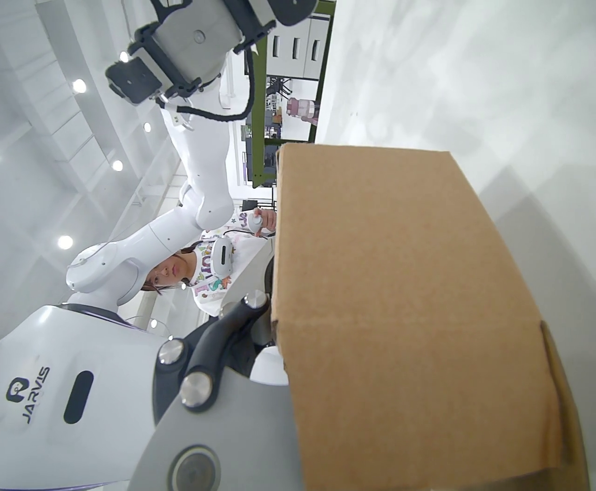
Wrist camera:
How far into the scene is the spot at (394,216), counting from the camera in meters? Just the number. 0.08
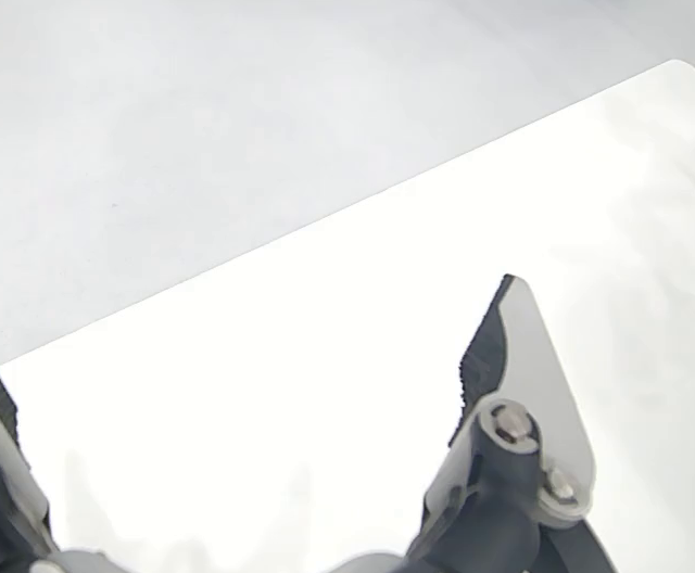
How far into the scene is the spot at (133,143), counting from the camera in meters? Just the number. 1.10
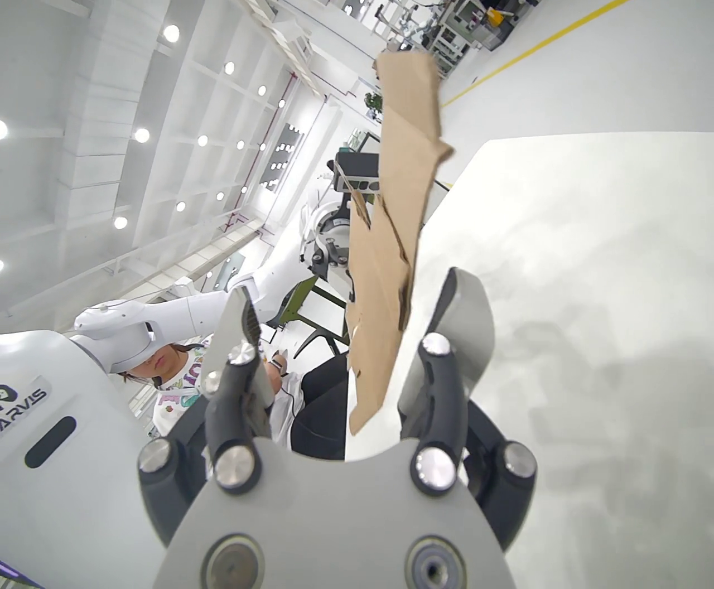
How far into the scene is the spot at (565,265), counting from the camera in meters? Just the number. 0.25
